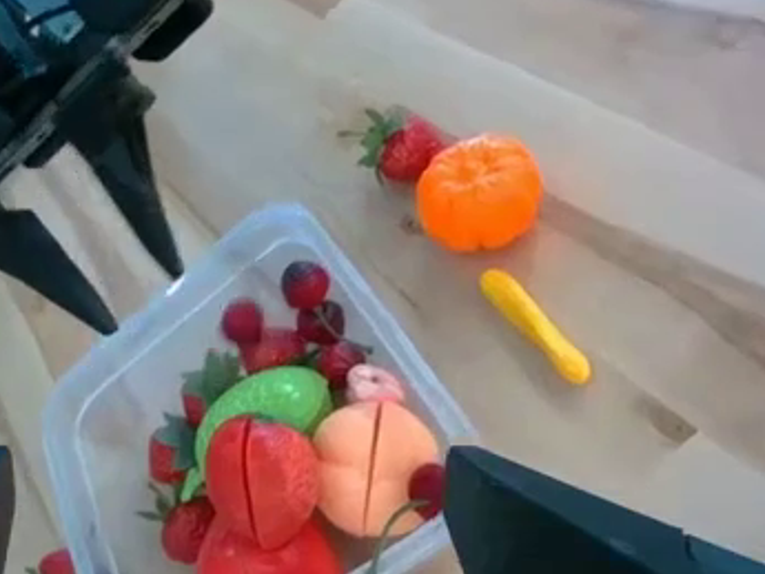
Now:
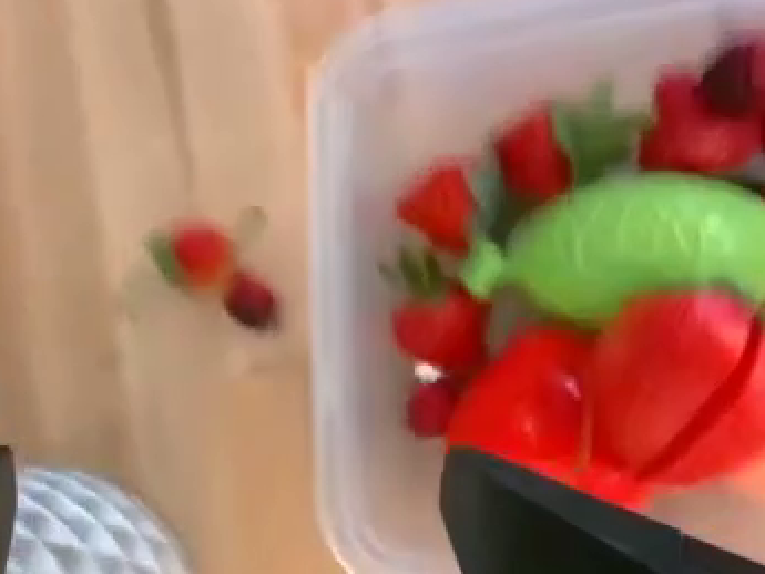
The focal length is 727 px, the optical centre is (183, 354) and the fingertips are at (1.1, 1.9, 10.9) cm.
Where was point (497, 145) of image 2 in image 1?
[178, 413]
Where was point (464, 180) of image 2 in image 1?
[159, 442]
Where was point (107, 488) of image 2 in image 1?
out of view
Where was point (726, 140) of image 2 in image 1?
[272, 343]
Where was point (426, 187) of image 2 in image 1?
[151, 458]
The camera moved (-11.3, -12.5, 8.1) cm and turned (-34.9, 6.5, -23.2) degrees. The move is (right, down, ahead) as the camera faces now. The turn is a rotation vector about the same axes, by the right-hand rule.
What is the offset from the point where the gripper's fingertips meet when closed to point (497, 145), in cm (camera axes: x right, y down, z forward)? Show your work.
In image 1: (178, 413)
Lens distortion: small
With the camera's turn undone = (178, 413) rotated by (34.9, -6.5, 23.2) degrees = (162, -85)
Disparity in x = 162 - 497 = -335 px
Pixels from centre = 162 - 183 = -21 px
Depth = (focal length * move right - pixels from centre * move ahead) / disparity = (727 * (-11.3) - (-21) * 8.1) / (-335) = (-8215.1 - (-170.1)) / (-335) = -8045 / (-335) = 24.0 cm
Right of the camera ~ 10.5 cm
Down from the camera ~ -7.0 cm
From the fingertips = (right, down, depth) - fingertips = (10.5, -7.0, 24.0) - (1.1, 1.9, 10.9) = (9.4, -8.9, 13.1) cm
Between the fingers? no
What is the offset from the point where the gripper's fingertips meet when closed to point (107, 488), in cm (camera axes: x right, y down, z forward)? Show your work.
In image 1: out of view, so can't triangulate
Estimated depth ~ 30.2 cm
Right of the camera = (x - centre x) * depth / focal length = (107 - 183) * 30.2 / 727 = -3.2 cm
Down from the camera = (y - centre y) * depth / focal length = (488 - 354) * 30.2 / 727 = 5.6 cm
From the fingertips = (right, down, depth) - fingertips = (-3.2, 5.6, 30.2) - (1.1, 1.9, 10.9) = (-4.3, 3.7, 19.3) cm
Between the fingers? no
